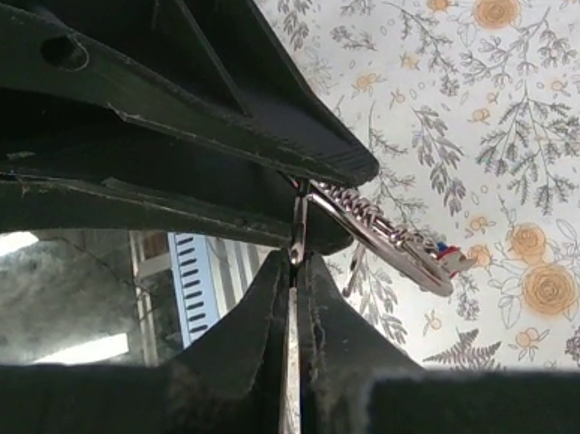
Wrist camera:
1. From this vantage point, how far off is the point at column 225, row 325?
Approximately 9.6 centimetres.
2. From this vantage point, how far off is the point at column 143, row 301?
Approximately 57.9 centimetres.
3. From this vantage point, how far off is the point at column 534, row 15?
Approximately 51.9 centimetres.
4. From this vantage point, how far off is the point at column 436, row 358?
Approximately 46.9 centimetres.
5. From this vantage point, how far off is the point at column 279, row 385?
Approximately 6.7 centimetres.
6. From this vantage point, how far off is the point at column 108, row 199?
Approximately 15.5 centimetres.
